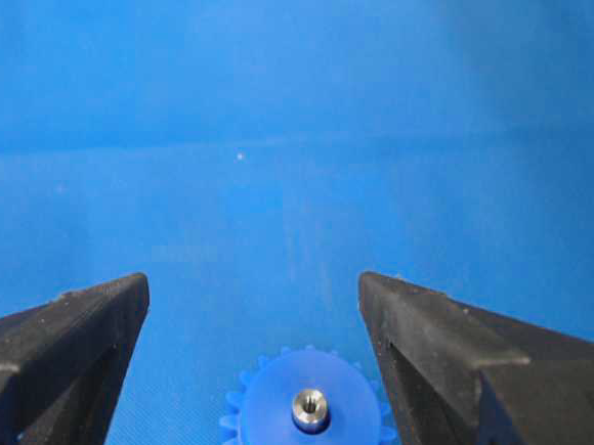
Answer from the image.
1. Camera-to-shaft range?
9 inches.
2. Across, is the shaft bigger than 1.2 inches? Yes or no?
No.
